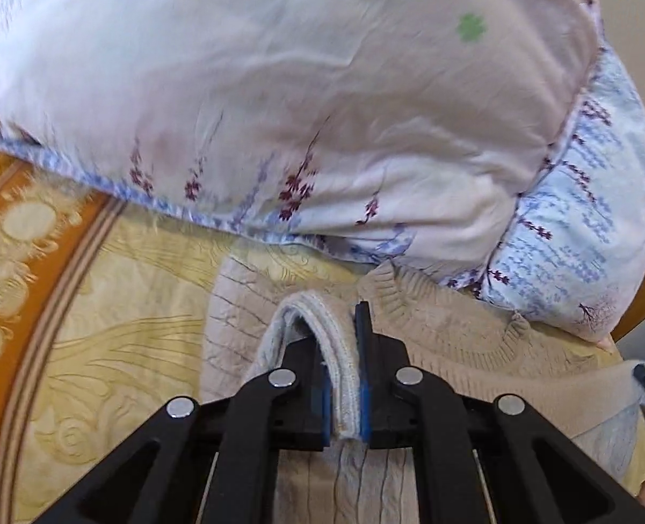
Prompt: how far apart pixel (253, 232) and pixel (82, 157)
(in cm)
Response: 13.8 cm.

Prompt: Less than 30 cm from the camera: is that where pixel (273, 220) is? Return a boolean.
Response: True

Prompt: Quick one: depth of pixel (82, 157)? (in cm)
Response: 16.6 cm.

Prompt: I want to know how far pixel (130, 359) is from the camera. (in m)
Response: 0.149 m.

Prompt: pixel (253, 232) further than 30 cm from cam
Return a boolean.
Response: False

